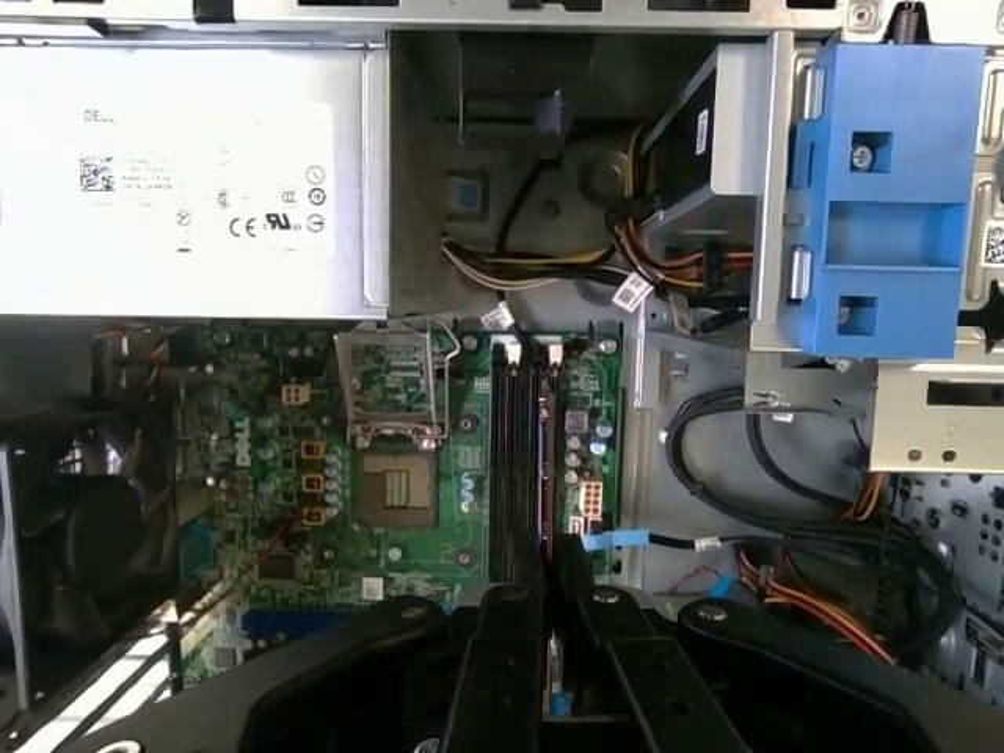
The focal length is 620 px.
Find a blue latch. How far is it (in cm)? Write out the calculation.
Location: (879, 189)
Endpoints: (864, 358), (892, 46)
Apparent span = sqrt((892 - 864)^2 + (358 - 46)^2) = 313 px
Physical span: about 8.1 cm
Distance = focal length * physical span / apparent span = 620 * 8.1 / 313 = 16.0 cm
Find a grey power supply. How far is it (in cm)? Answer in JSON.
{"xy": [190, 174], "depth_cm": 17.7}
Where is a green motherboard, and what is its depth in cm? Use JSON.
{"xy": [253, 425], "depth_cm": 33.1}
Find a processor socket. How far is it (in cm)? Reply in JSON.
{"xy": [394, 488], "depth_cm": 33.3}
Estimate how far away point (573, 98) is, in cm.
17.4
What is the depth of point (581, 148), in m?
0.318
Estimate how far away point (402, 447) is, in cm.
33.1
